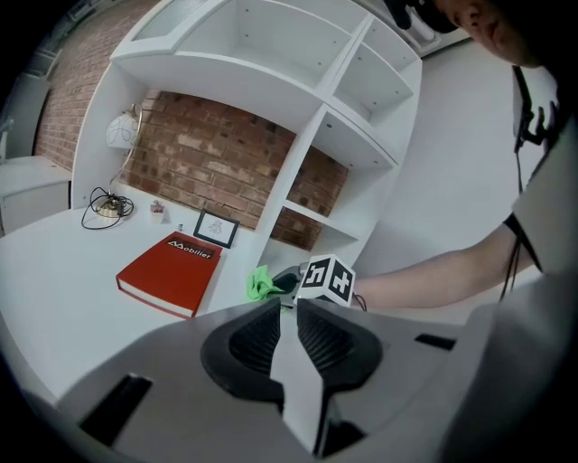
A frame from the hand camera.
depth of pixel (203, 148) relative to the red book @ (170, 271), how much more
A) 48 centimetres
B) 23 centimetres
B)

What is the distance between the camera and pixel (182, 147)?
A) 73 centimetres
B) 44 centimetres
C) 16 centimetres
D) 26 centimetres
B)

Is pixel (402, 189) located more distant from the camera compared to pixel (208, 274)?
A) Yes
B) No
A)

